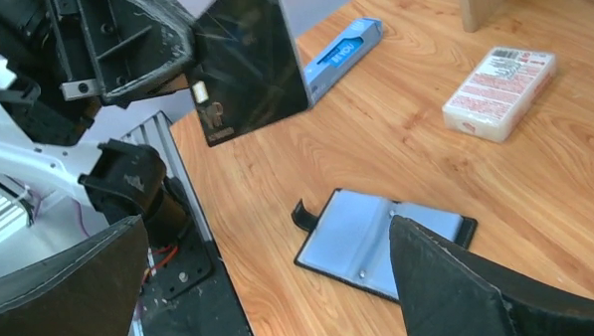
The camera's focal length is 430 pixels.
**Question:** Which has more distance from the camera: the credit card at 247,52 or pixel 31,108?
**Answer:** pixel 31,108

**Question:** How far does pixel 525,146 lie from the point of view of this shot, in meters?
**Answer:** 0.44 meters

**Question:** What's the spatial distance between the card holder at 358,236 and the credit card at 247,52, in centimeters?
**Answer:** 31 centimeters

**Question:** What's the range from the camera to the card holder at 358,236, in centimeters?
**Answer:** 44 centimeters

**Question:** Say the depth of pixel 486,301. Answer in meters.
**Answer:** 0.08 meters

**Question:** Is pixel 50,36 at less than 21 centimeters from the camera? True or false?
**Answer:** false

